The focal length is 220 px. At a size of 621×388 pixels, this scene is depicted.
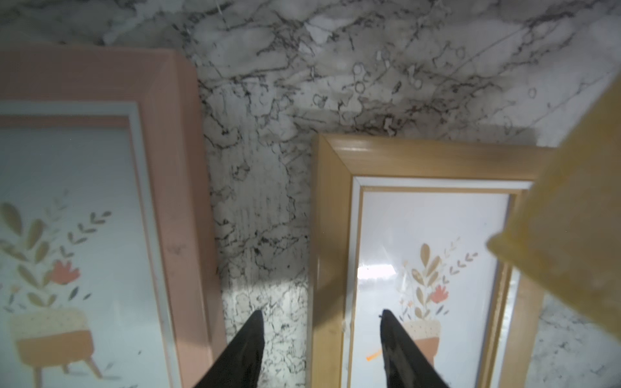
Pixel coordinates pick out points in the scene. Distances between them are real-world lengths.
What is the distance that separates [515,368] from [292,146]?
20.3 cm

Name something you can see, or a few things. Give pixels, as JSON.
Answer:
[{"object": "tan rail", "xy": [331, 235]}]

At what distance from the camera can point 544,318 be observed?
150 mm

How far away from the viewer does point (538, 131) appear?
0.397 ft

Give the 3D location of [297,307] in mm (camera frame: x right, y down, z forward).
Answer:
(-8, 63, 127)

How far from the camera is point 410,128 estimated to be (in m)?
0.11

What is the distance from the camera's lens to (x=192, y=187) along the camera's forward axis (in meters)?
0.09

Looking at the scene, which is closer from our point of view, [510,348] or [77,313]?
[77,313]

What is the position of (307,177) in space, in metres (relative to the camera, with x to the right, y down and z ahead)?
(-0.001, -0.008, 0.112)

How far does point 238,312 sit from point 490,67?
0.604ft

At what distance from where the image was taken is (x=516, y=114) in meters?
0.12

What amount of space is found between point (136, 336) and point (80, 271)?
0.04 metres

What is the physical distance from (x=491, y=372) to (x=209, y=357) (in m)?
0.18

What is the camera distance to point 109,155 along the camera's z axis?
0.295ft

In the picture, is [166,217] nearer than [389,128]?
Yes

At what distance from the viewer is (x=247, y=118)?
0.10 meters

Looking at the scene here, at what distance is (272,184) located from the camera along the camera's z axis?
4.37 inches

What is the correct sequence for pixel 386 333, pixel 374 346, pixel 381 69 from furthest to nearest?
pixel 374 346, pixel 381 69, pixel 386 333
